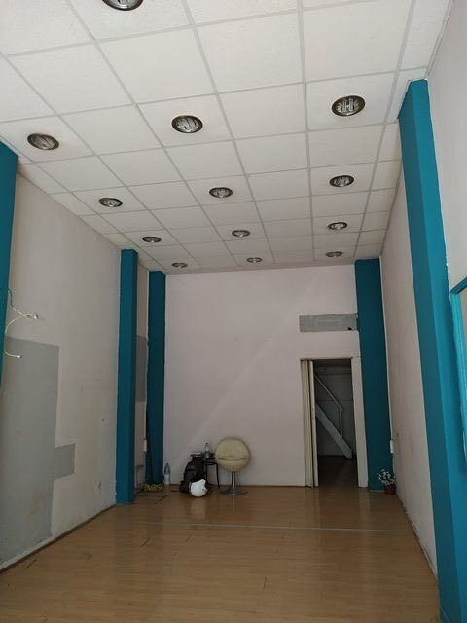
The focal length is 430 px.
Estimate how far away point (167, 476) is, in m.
6.659
